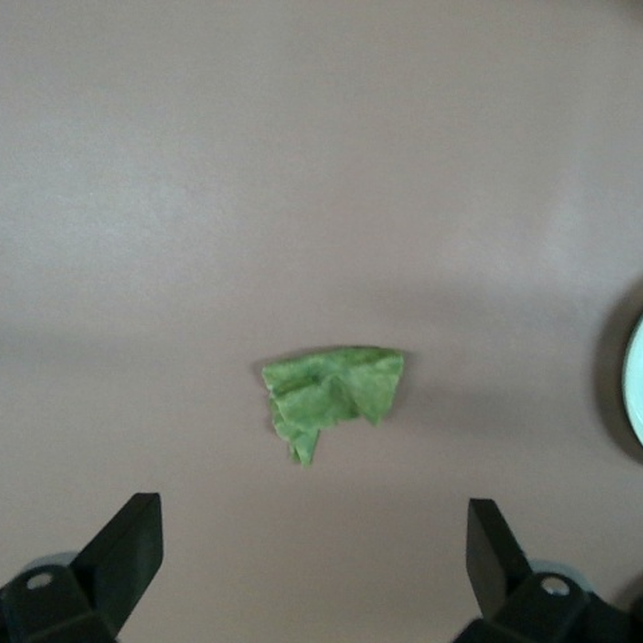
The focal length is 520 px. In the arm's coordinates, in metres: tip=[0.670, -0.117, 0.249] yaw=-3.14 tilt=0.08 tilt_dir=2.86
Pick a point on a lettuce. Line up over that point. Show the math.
Lettuce: at (332, 397)
Spot straight below the gripper: (312, 371)
Gap right in the image ≈ 0.016 m
Gap up in the image ≈ -0.022 m
Image right, in the arm's axes = (cos(yaw), sin(yaw)) = (cos(-3.14), sin(-3.14)) = (-1.000, -0.002)
Image up, in the arm's axes = (-sin(yaw), cos(yaw)) = (0.002, -1.000)
Move = gap right * image right + gap up * image up = 0.016 * (-1.000, -0.002) + (-0.022) * (0.002, -1.000) = (-0.016, 0.022) m
Target = tip + move = (0.670, -0.117) + (-0.016, 0.022) = (0.654, -0.095) m
Length of the move = sqrt((-0.016)^2 + 0.022^2) = 0.027 m
Lined up before moving (within 0.02 m)? 0.027 >= 0.02, so no
